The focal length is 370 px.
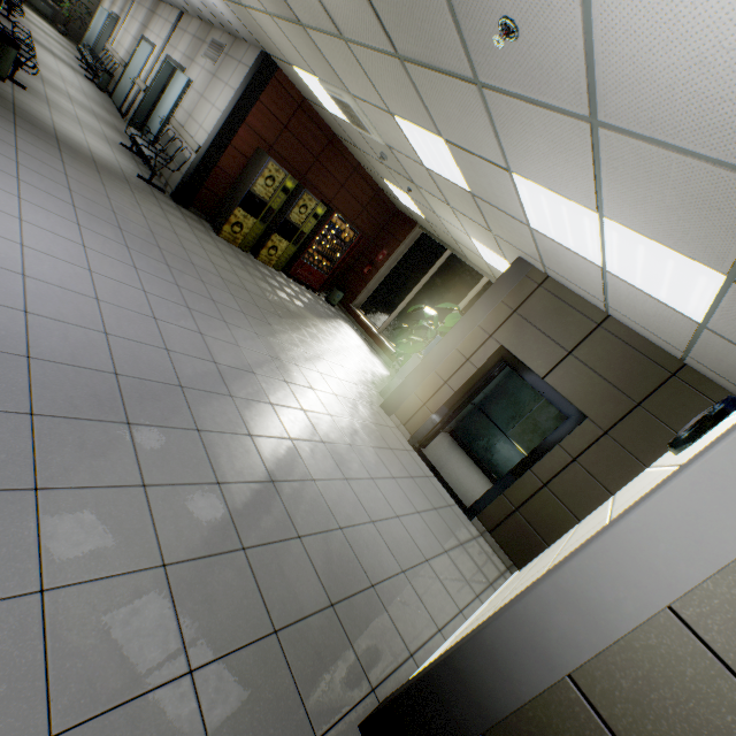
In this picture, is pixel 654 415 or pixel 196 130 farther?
pixel 196 130

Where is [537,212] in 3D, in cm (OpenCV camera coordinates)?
(178, -163, 385)

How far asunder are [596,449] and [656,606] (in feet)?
11.9

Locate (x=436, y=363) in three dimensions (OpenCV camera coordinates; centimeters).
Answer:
(112, -7, 602)

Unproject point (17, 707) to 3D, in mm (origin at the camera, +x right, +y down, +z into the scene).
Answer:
(-1167, 1133, 1227)

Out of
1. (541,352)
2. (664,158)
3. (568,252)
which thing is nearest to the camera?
(664,158)

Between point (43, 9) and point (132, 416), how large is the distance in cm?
2433

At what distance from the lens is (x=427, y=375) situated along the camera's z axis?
6066 mm

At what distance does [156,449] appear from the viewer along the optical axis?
244 centimetres

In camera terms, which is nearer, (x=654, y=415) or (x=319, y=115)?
(x=654, y=415)

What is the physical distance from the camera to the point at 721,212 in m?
2.06

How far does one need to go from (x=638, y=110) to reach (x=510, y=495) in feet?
14.4

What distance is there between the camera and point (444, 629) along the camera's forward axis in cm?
302

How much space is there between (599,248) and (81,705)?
457 centimetres

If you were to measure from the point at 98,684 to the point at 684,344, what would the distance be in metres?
5.23

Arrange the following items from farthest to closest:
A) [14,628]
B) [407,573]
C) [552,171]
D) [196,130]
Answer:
[196,130]
[407,573]
[552,171]
[14,628]

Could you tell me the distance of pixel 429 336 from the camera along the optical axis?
8.17 metres

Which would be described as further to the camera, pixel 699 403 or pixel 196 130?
pixel 196 130

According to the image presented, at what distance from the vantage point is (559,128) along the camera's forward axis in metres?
2.48

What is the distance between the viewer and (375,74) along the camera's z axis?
398 cm

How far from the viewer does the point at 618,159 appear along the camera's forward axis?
231 centimetres

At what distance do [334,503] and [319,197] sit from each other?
812cm

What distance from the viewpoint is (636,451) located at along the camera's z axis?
4371mm
